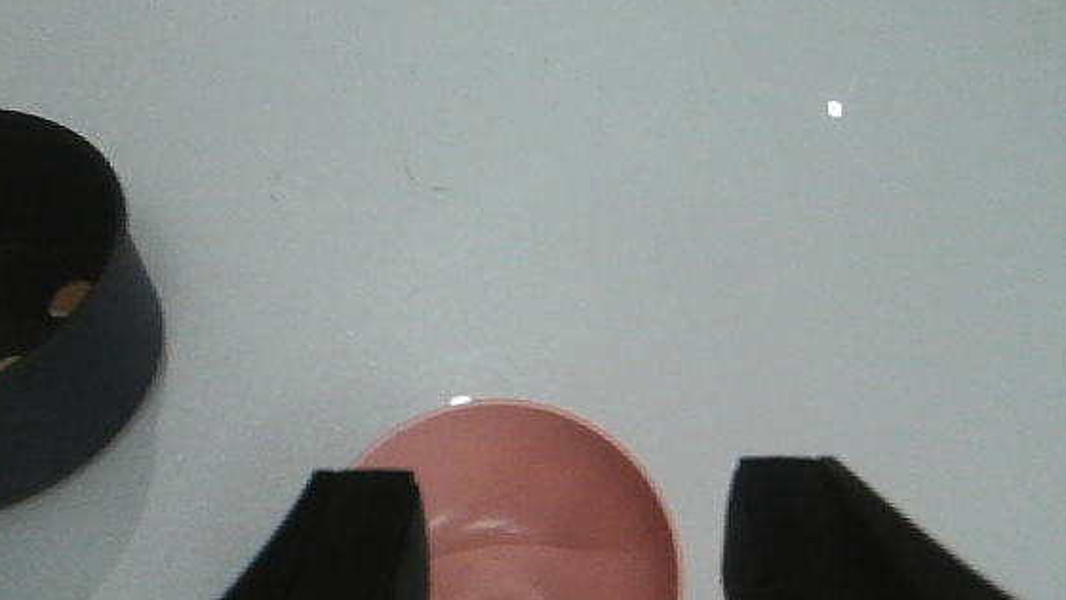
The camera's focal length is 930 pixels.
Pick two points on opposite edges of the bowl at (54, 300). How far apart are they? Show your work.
True size ~ 15.9 cm
Opposite edges: (56, 124), (56, 480)
Apparent size = 480 - 124 = 356 px
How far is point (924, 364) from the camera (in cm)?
46.9
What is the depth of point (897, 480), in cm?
42.6
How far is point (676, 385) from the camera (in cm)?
45.3
